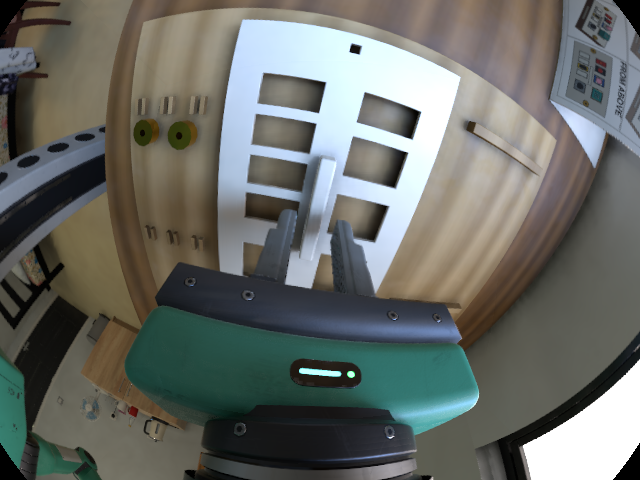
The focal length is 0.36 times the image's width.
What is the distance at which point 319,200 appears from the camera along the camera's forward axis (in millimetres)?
168

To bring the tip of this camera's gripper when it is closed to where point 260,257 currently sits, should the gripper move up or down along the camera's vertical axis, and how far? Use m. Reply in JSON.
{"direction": "down", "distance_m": 0.018}

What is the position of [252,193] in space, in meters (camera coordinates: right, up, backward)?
(-0.060, 0.042, -0.196)

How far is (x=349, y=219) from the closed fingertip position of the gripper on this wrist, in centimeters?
5.7

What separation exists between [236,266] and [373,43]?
0.231m

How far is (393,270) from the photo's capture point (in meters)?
0.245

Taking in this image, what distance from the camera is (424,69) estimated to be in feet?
0.405

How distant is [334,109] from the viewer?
0.144 meters

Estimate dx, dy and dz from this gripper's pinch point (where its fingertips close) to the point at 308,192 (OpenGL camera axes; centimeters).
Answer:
(-0.5, 2.8, -1.5)

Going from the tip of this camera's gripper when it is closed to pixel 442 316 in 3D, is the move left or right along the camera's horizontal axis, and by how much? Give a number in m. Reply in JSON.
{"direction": "right", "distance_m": 0.054}

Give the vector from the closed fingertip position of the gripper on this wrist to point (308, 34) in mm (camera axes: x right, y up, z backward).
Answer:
(-4, 133, 52)

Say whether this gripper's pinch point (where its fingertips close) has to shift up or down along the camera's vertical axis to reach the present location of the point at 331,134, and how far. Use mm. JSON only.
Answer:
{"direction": "up", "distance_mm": 67}

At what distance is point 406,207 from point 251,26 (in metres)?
0.192

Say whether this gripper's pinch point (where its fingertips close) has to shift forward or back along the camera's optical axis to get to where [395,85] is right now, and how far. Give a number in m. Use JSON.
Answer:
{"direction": "back", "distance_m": 0.032}

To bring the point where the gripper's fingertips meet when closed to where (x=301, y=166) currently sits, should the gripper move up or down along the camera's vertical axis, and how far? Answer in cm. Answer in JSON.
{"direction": "up", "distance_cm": 5.2}

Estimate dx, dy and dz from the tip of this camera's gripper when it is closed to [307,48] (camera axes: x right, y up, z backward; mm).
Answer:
(-4, 123, 46)

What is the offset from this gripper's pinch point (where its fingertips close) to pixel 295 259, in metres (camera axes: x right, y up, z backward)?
(-0.019, -0.028, -0.051)

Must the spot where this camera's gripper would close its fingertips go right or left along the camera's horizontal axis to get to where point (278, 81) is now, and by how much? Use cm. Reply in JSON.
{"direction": "left", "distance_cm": 2.8}

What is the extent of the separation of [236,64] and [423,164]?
6.44 inches

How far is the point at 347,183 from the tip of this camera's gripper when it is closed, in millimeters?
45
